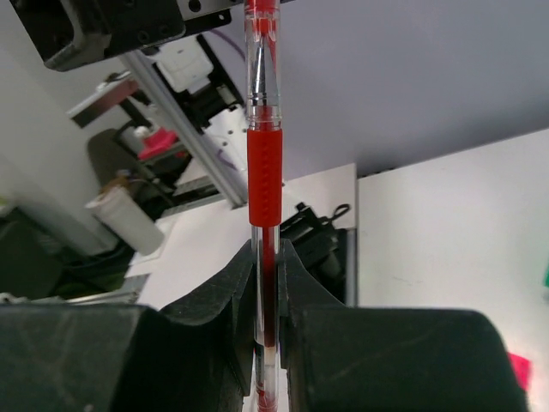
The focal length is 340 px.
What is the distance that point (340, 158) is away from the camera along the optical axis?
734 millimetres

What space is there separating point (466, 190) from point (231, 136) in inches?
15.55

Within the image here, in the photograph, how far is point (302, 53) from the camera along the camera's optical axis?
0.595m

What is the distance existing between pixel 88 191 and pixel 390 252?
271.0 centimetres

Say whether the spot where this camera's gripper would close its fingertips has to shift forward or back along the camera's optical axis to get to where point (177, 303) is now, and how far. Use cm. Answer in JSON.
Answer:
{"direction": "back", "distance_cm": 7.1}

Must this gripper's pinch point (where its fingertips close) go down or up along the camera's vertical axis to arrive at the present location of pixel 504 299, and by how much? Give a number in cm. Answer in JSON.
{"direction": "down", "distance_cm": 10.0}

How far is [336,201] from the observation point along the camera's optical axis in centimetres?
68.1

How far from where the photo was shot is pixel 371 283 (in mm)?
514

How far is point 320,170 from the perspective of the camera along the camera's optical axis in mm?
766

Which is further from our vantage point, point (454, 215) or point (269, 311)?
point (454, 215)

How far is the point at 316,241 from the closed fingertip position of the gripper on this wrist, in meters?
0.317

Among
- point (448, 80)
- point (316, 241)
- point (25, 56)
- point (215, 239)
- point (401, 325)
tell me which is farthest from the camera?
point (25, 56)

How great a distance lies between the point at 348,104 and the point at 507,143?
0.291 meters

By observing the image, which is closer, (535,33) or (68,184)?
(535,33)

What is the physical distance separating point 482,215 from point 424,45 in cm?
29.3

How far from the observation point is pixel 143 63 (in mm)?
620

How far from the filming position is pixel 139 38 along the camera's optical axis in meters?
0.149

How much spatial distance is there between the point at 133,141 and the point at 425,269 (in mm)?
1865

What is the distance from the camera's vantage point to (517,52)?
0.544m

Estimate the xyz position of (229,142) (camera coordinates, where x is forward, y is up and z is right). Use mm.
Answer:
(494, 89, -77)

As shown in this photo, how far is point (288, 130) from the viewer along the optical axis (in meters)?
0.706

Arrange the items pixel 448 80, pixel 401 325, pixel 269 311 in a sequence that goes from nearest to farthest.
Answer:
1. pixel 401 325
2. pixel 269 311
3. pixel 448 80

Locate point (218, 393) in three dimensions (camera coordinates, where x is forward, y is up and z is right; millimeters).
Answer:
(60, -34, -11)

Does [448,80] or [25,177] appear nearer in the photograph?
[448,80]

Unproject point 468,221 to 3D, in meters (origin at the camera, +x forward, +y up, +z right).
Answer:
(0.513, -0.028, 0.287)

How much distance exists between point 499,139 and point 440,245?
29.7cm

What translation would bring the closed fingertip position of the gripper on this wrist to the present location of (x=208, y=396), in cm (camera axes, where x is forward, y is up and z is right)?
(-9.5, -1.2, -0.6)
